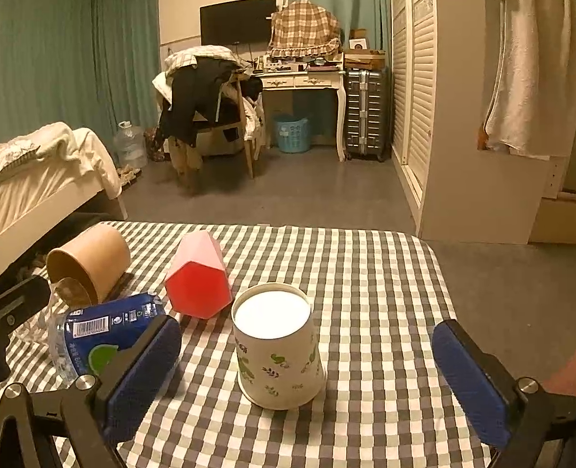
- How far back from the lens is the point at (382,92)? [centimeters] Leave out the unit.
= 201.5
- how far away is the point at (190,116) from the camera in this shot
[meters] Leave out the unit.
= 1.539
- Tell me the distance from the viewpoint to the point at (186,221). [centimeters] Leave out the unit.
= 160.5
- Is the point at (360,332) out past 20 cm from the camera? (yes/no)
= yes
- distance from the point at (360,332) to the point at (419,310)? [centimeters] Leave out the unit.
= 7.0
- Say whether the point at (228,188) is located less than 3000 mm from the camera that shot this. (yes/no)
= yes
